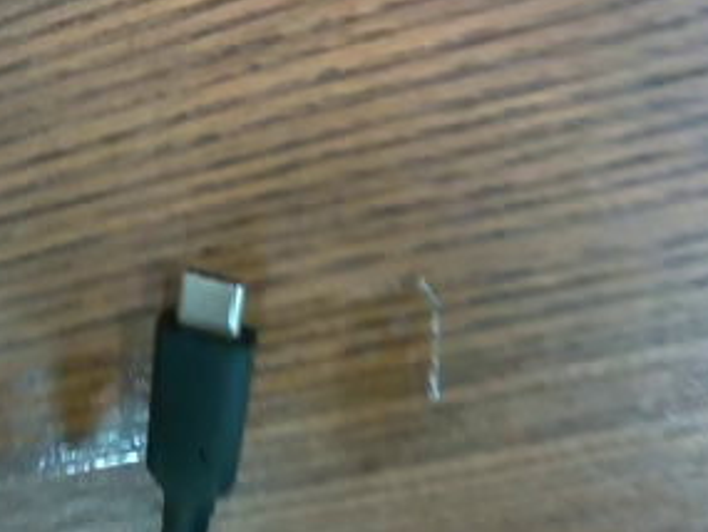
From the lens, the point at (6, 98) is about 8.9cm away.
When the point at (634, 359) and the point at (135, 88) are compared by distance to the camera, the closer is the point at (135, 88).
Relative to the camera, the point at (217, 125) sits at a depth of 9.3cm.
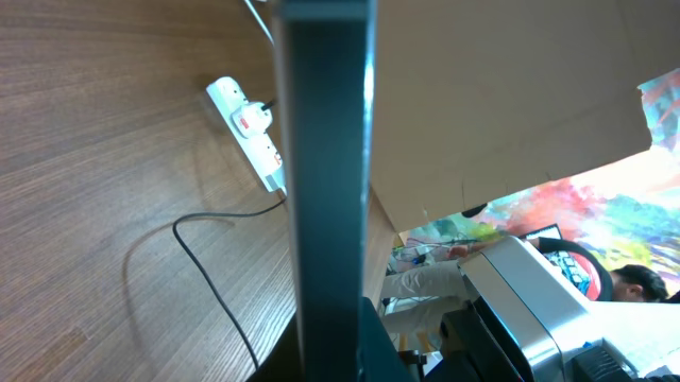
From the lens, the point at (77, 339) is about 30.3cm away.
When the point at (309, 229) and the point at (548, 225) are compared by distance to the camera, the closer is the point at (309, 229).
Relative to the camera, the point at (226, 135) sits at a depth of 56.1cm.
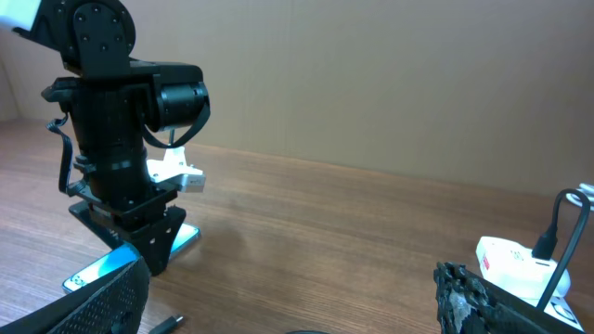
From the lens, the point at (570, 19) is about 45.0cm away.
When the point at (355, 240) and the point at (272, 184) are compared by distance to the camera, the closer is the point at (355, 240).
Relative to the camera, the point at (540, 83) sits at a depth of 49.0cm.
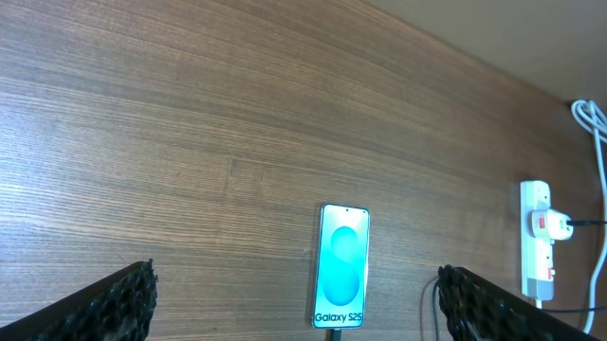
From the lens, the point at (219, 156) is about 34.2cm away.
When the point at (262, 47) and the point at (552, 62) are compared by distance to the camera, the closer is the point at (262, 47).
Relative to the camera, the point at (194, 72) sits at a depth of 34.4cm.
